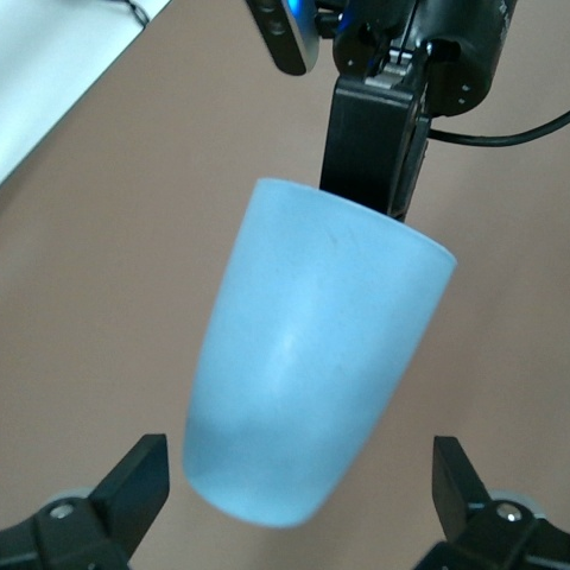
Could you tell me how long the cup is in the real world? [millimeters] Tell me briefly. That's around 116 mm.
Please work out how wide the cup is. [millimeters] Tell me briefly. roughly 72 mm
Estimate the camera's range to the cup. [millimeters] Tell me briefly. I'd estimate 149 mm.
